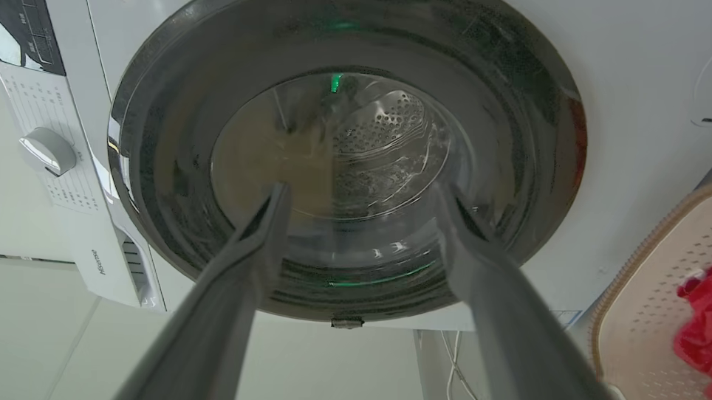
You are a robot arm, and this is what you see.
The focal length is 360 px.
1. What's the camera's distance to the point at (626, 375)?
46.4 centimetres
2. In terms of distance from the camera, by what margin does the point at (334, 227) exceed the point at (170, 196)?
13.3 centimetres
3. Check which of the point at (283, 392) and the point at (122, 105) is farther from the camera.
The point at (283, 392)
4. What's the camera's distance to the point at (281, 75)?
30.4 centimetres
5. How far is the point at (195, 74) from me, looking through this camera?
29.7 centimetres
